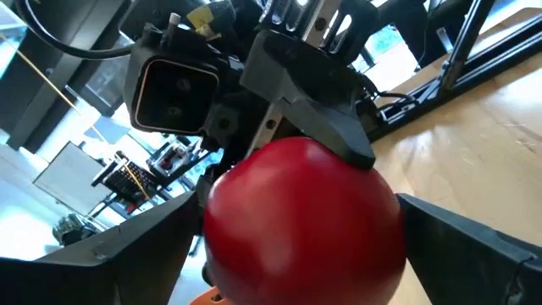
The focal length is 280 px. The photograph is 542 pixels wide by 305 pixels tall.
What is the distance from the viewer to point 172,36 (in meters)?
0.149

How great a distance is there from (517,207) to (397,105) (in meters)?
0.299

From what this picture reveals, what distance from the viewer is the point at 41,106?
3412 millimetres

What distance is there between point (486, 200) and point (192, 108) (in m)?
0.339

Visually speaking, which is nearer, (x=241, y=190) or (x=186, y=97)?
(x=241, y=190)

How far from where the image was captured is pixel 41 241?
12.042 feet

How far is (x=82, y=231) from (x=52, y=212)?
0.487 m

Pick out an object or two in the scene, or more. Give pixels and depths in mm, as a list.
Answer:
- tomato [302, 228]: 81 mm

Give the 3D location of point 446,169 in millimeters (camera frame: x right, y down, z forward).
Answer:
(243, 21, 382)

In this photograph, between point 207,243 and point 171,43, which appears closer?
point 207,243

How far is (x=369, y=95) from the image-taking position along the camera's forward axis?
1.670ft

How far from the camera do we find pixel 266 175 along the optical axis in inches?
3.51

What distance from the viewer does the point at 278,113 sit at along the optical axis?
157 millimetres

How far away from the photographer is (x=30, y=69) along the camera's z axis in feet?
10.519

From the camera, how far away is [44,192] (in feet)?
12.683

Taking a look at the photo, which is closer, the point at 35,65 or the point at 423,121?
the point at 423,121

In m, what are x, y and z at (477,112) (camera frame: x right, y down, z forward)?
(0.314, -0.066, 0.419)

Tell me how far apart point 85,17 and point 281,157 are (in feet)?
11.412
